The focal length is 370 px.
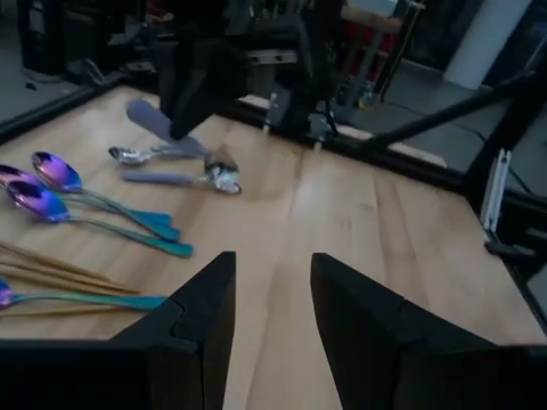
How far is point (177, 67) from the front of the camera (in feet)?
1.010

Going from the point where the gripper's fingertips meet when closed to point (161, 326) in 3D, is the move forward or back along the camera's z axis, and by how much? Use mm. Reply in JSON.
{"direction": "back", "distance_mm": 49}

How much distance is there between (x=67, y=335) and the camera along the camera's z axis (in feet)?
0.933

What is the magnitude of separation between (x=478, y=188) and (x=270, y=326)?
0.560 m

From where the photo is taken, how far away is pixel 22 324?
279mm

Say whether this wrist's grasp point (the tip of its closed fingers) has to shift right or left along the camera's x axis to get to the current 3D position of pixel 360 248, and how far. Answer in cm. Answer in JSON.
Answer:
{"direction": "right", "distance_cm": 11.4}

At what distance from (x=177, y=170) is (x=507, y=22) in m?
5.502

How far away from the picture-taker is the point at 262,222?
0.489m

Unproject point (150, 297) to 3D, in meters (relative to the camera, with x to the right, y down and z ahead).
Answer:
(-0.114, 0.086, 0.333)

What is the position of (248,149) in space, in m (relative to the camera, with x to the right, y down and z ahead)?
(-0.045, -0.098, 0.654)

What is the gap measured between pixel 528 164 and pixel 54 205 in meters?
4.259

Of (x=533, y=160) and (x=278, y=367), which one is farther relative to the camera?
(x=533, y=160)

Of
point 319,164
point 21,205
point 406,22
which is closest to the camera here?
point 21,205

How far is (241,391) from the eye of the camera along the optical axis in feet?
0.963

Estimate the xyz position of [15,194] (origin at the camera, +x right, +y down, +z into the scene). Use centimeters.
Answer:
(-26.6, -1.1, 35.8)

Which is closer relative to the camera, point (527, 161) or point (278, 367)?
point (278, 367)

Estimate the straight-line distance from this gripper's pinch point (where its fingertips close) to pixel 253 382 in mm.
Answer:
232

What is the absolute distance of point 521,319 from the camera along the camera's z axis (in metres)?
0.483

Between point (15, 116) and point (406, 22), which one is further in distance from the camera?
point (406, 22)

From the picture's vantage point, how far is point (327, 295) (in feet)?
0.298

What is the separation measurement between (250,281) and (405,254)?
0.808 ft

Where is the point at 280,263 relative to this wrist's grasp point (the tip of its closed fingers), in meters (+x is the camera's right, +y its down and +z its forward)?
(0.006, 0.048, 0.323)

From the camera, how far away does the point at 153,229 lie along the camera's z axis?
0.408 m

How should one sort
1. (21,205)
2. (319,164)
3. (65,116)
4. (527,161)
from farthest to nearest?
(527,161) → (319,164) → (65,116) → (21,205)

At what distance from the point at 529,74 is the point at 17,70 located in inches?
124.39

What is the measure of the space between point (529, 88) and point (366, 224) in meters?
0.374

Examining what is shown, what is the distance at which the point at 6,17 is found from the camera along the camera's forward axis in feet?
11.220
